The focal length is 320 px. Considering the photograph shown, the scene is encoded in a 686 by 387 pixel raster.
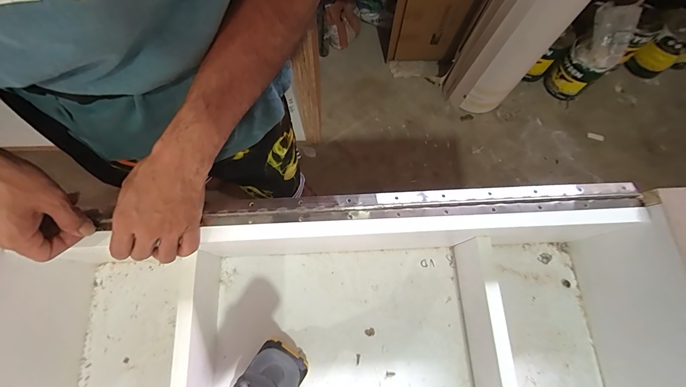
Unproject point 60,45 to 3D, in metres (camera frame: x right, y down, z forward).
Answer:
(-0.204, -0.107, 0.232)

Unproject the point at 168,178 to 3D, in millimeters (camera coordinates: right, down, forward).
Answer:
(-189, -17, 350)

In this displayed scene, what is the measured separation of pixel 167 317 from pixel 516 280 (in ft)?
1.910

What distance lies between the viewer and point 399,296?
0.540 m

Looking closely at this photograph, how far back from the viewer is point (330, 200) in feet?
1.417

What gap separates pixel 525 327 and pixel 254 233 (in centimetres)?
46.2

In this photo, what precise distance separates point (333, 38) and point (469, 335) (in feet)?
3.927

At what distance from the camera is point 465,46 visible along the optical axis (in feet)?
3.636

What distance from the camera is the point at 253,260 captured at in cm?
55.4

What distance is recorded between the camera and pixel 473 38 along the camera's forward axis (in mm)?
1060

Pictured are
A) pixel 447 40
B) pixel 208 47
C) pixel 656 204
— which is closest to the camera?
pixel 208 47

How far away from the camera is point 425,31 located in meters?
1.154

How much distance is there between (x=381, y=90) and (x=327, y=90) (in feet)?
0.734

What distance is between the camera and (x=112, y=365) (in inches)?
19.45

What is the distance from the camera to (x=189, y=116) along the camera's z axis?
32.9 centimetres

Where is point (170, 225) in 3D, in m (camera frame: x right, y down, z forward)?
(-0.196, 0.037, 0.367)

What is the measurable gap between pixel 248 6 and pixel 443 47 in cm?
112.5

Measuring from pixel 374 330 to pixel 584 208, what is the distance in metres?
0.351

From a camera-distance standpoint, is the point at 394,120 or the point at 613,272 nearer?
the point at 613,272

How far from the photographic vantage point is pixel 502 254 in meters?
0.566

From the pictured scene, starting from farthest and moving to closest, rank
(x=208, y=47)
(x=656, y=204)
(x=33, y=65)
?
(x=656, y=204) → (x=208, y=47) → (x=33, y=65)

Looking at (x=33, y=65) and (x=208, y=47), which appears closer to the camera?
(x=33, y=65)

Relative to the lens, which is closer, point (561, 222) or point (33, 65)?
point (33, 65)
